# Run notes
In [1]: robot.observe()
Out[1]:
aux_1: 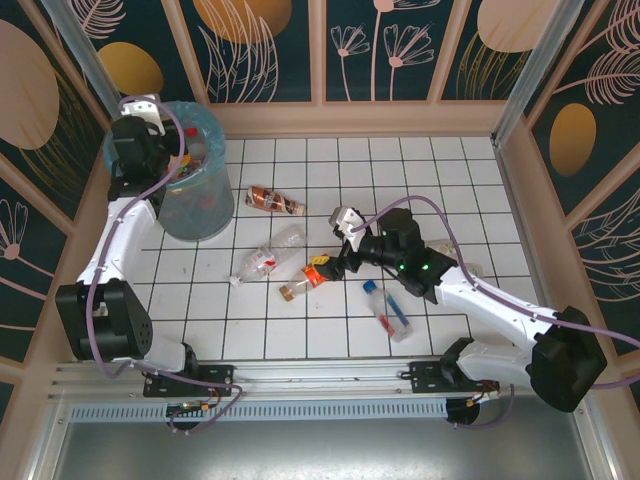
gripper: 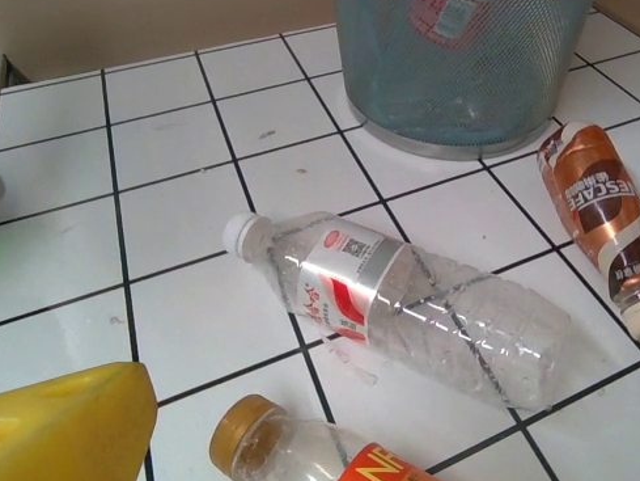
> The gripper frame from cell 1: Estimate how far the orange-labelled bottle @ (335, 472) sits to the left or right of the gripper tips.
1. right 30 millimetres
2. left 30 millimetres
2
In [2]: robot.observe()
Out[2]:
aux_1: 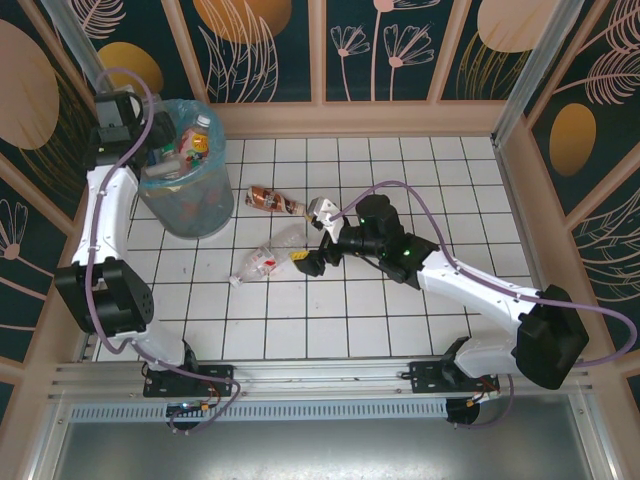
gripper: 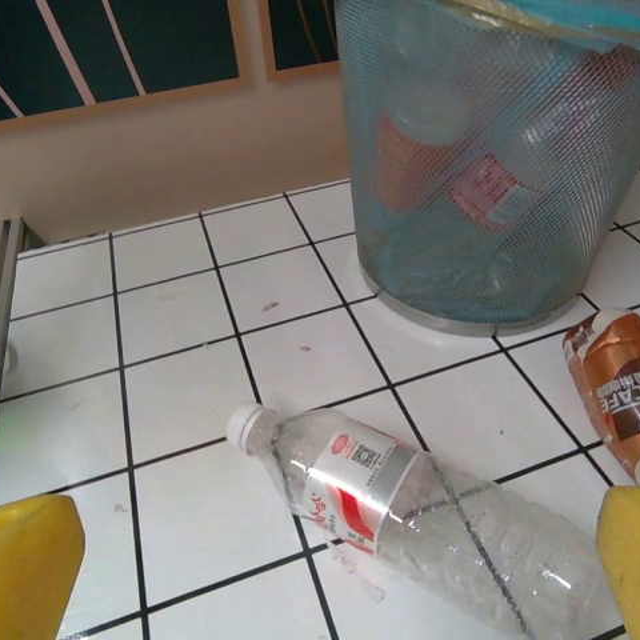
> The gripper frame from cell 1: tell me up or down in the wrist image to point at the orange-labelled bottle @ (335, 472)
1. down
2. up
1
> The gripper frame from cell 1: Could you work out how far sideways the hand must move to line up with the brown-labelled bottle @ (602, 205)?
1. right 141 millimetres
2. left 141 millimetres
1
